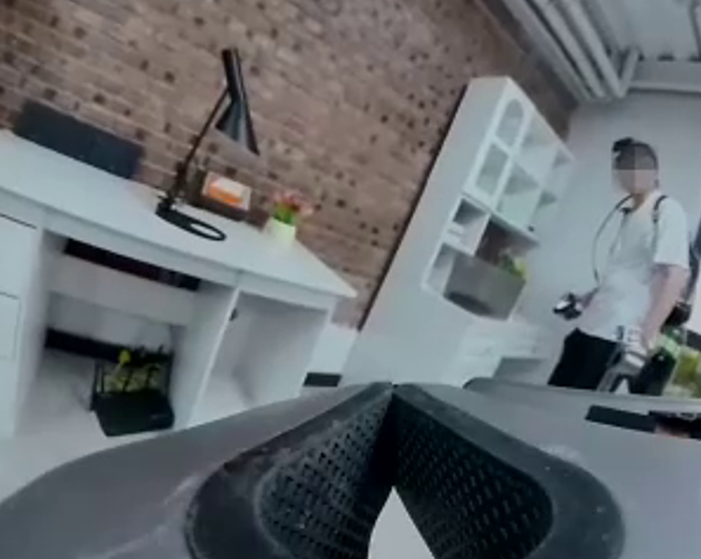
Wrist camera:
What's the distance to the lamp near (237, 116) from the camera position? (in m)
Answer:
Roughly 0.877 metres.
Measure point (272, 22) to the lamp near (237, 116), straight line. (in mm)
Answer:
Estimated: 610 millimetres.
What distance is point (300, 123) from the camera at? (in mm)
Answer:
Maybe 1381 millimetres.
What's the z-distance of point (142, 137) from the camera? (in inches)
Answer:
It's 44.1 inches away.
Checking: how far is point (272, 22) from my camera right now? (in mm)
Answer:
Estimated at 1146 millimetres.
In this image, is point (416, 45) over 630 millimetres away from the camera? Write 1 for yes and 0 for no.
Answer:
1
